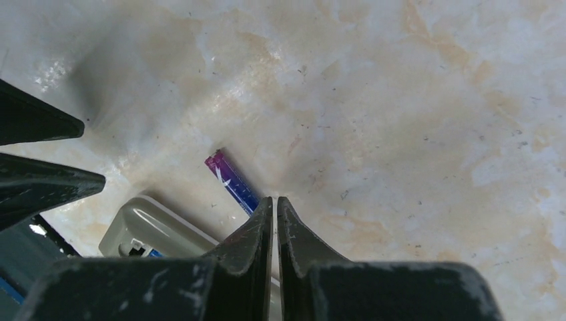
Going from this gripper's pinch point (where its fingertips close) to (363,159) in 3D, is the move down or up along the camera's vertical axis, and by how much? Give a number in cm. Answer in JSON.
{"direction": "up", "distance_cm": 2.2}

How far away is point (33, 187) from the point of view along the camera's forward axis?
0.108 meters

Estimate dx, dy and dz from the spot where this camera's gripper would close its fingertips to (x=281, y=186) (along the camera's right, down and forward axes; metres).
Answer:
(0.003, -0.007, 0.011)

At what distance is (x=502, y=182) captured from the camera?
0.478 ft

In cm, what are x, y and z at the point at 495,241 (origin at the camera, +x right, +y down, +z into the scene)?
(11.8, 4.4, 15.9)

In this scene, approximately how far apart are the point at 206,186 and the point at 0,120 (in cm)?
9.2

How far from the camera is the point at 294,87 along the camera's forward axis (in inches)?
5.48

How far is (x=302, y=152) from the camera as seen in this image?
15.1cm

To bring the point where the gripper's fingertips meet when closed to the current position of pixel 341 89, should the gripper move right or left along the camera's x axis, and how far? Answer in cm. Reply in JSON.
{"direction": "right", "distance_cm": 3.2}

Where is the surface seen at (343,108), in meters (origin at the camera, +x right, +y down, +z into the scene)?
(0.029, -0.026, 0.140)

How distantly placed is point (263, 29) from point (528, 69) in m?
0.119

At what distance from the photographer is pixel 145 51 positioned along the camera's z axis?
14.0 cm

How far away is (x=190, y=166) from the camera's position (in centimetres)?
16.1

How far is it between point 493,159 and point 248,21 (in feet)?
0.446

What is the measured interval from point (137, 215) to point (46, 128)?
0.197 ft

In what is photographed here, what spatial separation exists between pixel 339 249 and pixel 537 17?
0.143 meters

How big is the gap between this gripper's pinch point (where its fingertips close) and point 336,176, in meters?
0.035

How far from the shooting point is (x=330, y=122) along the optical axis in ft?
0.470

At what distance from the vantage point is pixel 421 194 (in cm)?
15.3

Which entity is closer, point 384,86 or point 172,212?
point 384,86

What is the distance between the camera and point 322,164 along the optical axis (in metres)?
0.152

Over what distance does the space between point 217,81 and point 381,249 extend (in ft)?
0.426

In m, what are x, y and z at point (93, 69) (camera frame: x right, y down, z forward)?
(-0.097, -0.047, 0.146)
